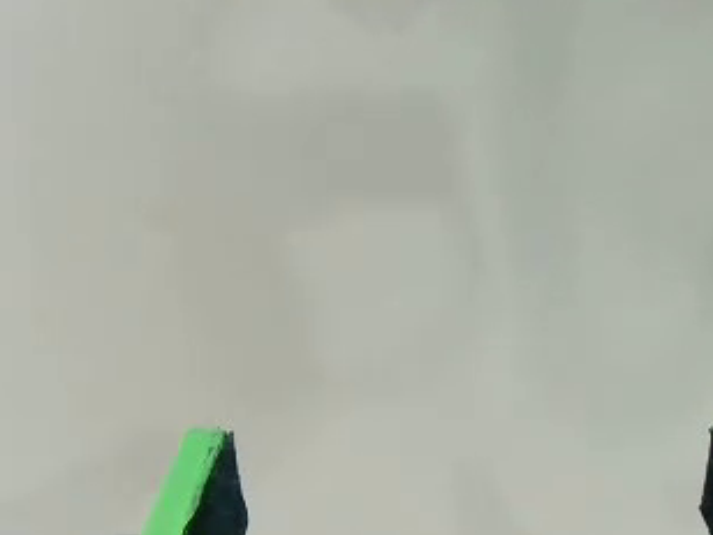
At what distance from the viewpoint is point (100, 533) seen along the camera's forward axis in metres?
0.28

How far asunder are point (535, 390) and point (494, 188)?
0.227 ft

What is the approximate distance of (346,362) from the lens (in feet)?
0.88

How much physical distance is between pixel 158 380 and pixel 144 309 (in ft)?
0.08

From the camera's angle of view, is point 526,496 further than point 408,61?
Yes

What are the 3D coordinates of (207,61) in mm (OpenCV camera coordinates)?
(-47, -62, 251)

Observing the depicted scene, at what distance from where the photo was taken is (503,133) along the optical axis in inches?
10.19

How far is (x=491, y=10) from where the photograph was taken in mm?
252

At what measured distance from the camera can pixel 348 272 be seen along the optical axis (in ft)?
0.87

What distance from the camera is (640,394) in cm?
27.7

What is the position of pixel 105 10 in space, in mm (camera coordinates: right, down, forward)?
(-80, -78, 246)

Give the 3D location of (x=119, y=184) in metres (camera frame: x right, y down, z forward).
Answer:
(-0.075, -0.025, 0.255)

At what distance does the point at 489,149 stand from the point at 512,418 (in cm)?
9.0

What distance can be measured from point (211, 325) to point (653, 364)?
0.15 meters

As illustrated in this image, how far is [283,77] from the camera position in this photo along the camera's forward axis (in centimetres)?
25.3

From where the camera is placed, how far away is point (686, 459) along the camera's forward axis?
0.28 metres

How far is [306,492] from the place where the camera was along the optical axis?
0.28 meters

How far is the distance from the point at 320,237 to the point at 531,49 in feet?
0.29

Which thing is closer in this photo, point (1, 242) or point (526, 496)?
point (1, 242)

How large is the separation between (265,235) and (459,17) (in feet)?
0.30
